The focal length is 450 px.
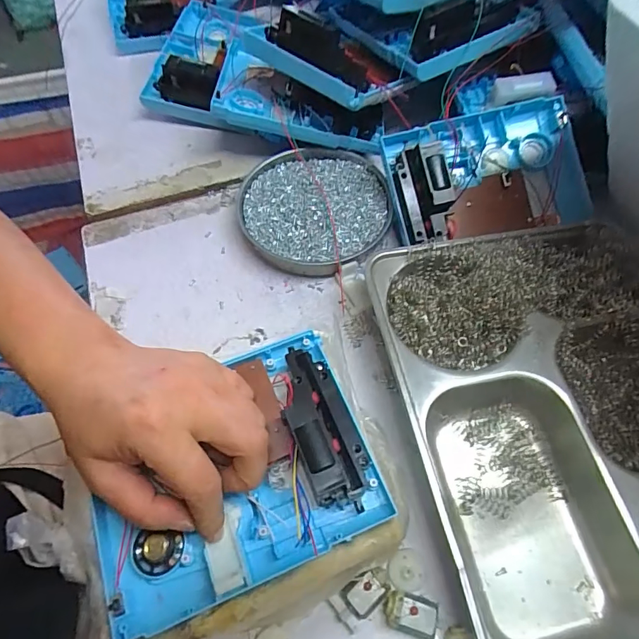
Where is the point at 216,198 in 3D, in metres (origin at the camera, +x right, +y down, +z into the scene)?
(-0.099, -0.116, 0.431)

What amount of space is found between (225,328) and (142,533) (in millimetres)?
160

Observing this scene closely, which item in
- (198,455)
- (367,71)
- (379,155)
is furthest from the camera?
(379,155)

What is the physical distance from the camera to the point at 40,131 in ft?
3.36

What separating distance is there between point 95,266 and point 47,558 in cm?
23.1

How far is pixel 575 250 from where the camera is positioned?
350 millimetres

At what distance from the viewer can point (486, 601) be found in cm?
26.4

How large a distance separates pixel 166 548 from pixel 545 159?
16.33 inches

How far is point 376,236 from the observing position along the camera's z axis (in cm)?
38.4

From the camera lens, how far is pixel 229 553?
0.850ft

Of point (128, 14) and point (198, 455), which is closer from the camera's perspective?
point (198, 455)

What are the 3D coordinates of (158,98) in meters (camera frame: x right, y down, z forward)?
(-0.164, -0.225, 0.458)

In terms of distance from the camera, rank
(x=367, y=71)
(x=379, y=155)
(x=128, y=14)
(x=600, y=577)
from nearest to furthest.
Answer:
(x=600, y=577) < (x=367, y=71) < (x=379, y=155) < (x=128, y=14)

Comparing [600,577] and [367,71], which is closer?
[600,577]

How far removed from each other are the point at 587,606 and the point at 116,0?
0.73m

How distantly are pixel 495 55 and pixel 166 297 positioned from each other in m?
0.36

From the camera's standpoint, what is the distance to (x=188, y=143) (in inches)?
18.18

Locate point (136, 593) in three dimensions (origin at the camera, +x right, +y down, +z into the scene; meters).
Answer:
(-0.100, 0.150, 0.245)

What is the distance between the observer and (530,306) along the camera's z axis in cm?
32.1

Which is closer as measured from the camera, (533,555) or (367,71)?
(533,555)

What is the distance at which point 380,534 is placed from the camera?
0.26m

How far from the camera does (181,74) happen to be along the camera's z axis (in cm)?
43.7

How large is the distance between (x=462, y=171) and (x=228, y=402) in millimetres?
285
